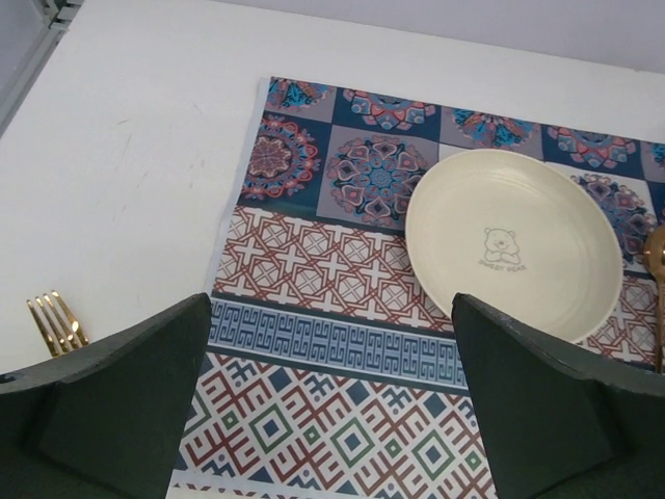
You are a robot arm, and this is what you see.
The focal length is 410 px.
How wide is the grey cartoon bear, for grasping purposes?
A: 52mm B: 32mm C: 19mm
B
Which is at less depth: the grey cartoon bear or the gold fork?
A: the grey cartoon bear B: the gold fork
B
